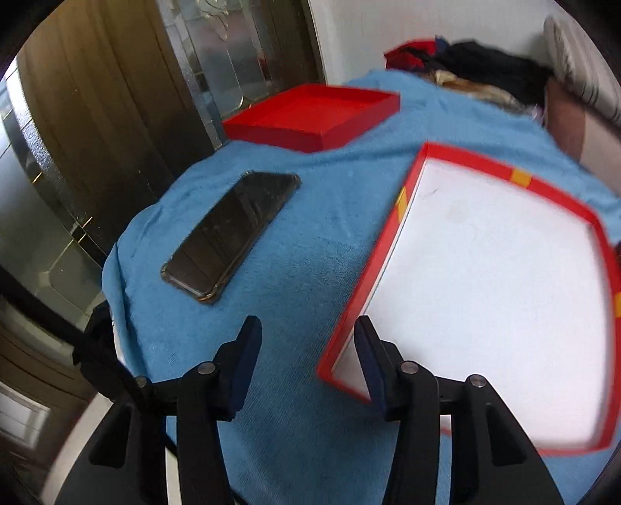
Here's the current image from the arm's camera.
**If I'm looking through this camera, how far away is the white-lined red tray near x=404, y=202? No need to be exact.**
Around 18 centimetres.

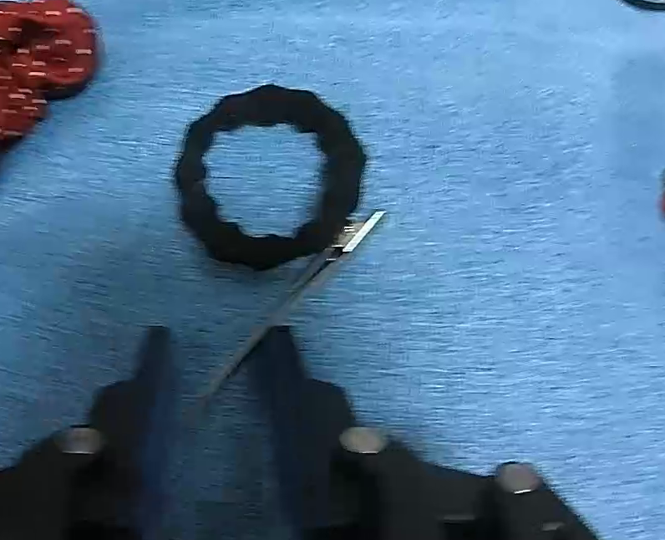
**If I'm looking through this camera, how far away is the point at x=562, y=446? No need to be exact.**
Around 12 centimetres.

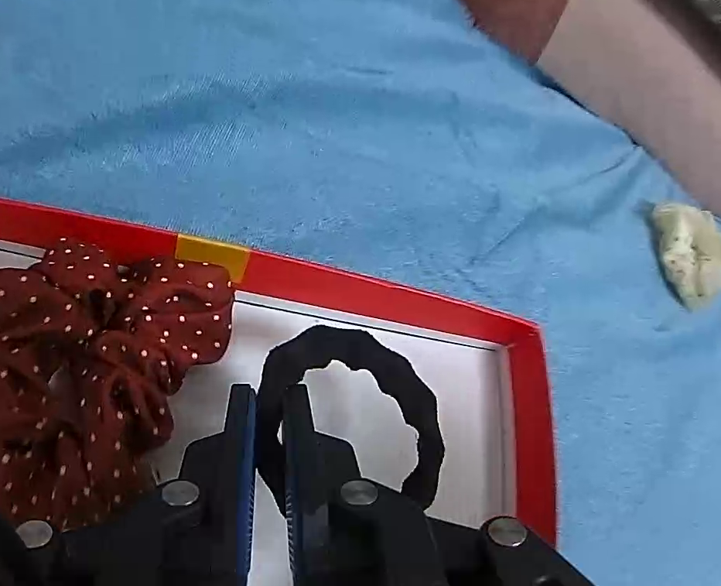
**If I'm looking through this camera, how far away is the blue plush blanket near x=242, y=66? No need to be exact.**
Around 23 centimetres.

